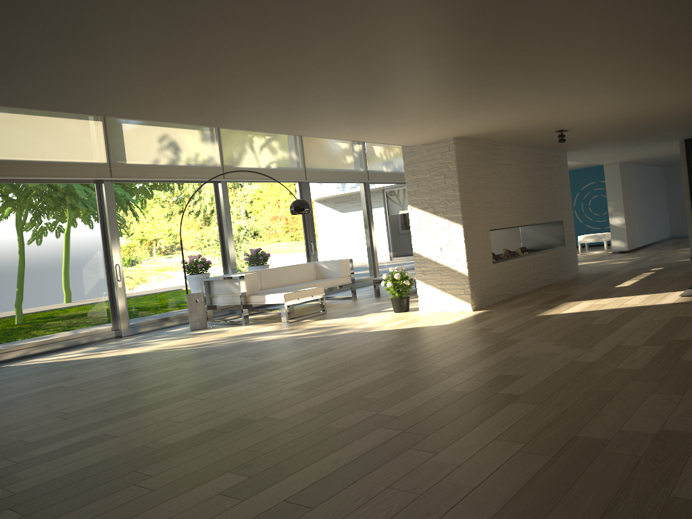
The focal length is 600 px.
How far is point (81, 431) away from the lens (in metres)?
3.55

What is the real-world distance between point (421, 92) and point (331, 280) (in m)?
5.20

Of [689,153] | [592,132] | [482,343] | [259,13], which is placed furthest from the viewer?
[689,153]

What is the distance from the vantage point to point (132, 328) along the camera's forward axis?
7.99 meters

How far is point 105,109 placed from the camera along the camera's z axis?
12.6 ft

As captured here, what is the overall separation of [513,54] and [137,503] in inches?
123

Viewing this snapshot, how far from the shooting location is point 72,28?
2.49 meters

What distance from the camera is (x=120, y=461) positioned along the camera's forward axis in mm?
2929

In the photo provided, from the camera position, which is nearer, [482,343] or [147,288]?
[482,343]

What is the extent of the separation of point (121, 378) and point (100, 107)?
7.88 feet

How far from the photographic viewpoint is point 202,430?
3.30 meters

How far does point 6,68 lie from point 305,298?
5.20m

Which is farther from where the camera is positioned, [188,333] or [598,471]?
[188,333]

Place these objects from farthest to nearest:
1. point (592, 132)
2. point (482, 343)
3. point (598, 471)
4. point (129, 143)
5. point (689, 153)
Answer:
point (689, 153)
point (129, 143)
point (592, 132)
point (482, 343)
point (598, 471)

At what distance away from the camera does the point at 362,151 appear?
12.1m

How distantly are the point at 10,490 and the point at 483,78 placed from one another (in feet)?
12.0

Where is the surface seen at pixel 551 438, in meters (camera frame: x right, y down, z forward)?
(0.89, 0.81, 2.59)

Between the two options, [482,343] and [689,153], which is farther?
[689,153]

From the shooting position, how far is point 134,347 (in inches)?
272

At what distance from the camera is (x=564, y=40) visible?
11.3 ft

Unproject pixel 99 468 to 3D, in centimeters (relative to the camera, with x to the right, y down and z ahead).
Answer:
(-117, 103, 286)

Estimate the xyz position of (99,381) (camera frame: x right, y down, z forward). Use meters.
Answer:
(-2.07, 1.09, 5.04)

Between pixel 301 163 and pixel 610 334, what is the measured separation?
6988mm
